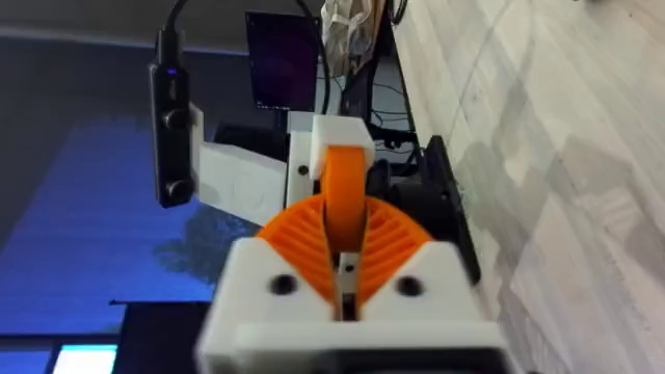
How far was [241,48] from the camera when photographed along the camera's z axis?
147.22 inches

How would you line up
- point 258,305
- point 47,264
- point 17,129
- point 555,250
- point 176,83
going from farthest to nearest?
point 17,129 > point 47,264 > point 176,83 > point 555,250 > point 258,305

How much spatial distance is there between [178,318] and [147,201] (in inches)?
40.25

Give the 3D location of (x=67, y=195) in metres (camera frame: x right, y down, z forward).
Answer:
(-1.733, 0.094, 2.434)

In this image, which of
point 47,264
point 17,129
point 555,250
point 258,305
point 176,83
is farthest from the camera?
point 17,129

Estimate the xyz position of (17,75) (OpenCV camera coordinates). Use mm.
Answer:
(-2482, -823, 2943)

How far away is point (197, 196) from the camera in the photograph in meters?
0.336

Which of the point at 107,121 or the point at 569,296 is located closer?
the point at 569,296

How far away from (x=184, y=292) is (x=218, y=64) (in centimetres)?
216.3

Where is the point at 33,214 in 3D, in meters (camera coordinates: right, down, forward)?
(-1.871, 0.206, 2.339)

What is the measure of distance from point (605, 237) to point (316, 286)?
7.48 inches

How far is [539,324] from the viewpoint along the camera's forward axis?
28.6cm

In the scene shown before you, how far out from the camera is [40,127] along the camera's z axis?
270.1 cm

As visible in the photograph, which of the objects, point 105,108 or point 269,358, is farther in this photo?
point 105,108

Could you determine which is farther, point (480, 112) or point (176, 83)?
point (480, 112)

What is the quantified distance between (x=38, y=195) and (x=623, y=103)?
3.006 meters

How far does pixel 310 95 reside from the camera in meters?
2.113

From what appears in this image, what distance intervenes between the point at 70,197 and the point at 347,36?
2.142 m

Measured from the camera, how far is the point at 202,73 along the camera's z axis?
3.409 metres

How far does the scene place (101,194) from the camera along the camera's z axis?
2.472 m

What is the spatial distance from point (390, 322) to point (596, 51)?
0.769ft

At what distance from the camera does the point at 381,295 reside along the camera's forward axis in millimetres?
134

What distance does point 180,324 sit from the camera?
1.754 m
